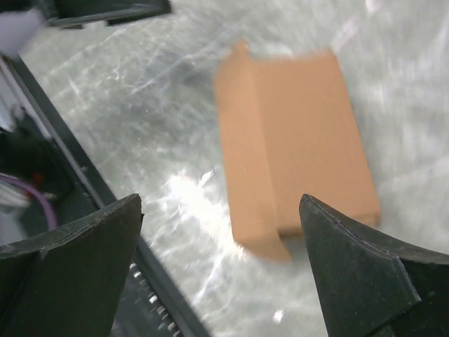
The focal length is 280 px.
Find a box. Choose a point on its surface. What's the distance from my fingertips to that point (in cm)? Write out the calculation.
Where the fingertips would meet: pixel (219, 201), depth ≈ 14.9 cm
Box: pixel (292, 144), depth ≈ 25.7 cm
Forward = object depth - fingertip depth = 25.7 - 14.9 = 10.8 cm
Right of the fingertips ≈ 6.3 cm
Down from the fingertips ≈ -4.0 cm
Distance = √(forward² + right² + down²) = √(10.8² + 6.3² + (-4.0)²) = 13.1 cm
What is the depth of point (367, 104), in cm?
31.1
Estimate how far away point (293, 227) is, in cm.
23.5
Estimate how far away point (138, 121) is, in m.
0.41
